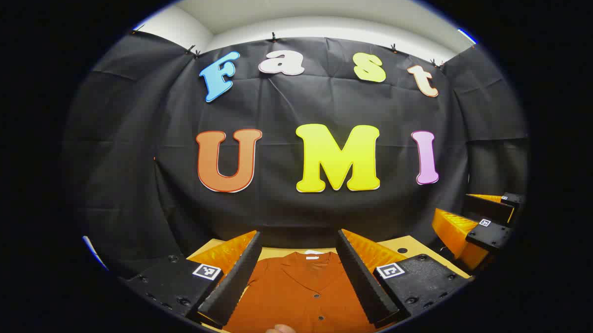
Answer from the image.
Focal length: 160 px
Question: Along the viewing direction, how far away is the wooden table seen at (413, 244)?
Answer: 55 centimeters

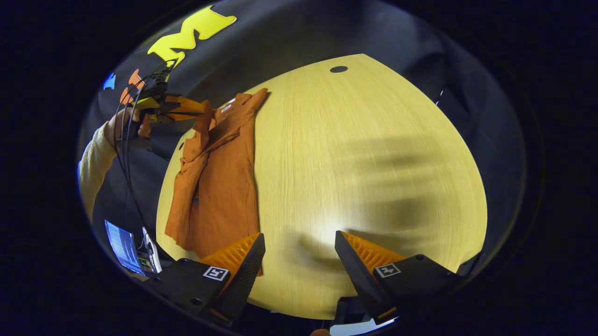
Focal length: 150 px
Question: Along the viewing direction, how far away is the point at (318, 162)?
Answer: 22 centimeters

